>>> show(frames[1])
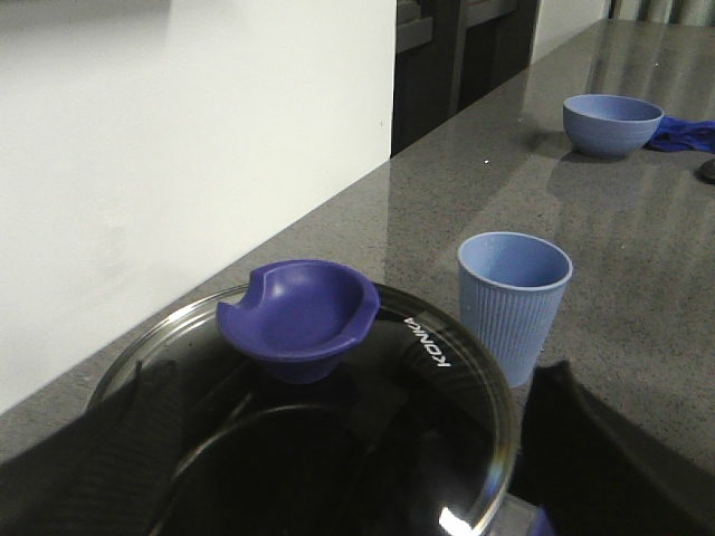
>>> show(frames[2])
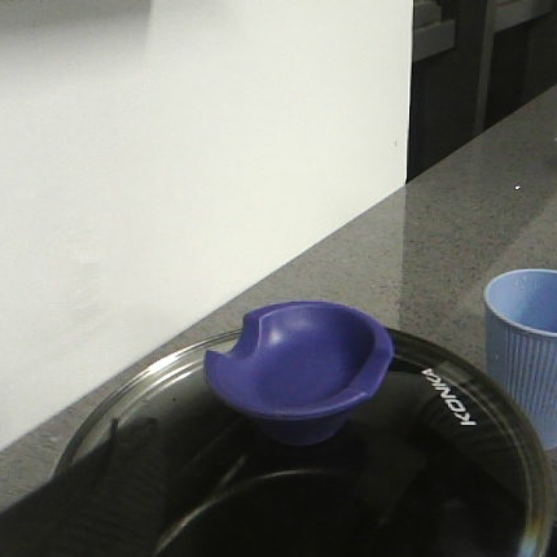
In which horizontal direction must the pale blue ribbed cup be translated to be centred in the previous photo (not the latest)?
left
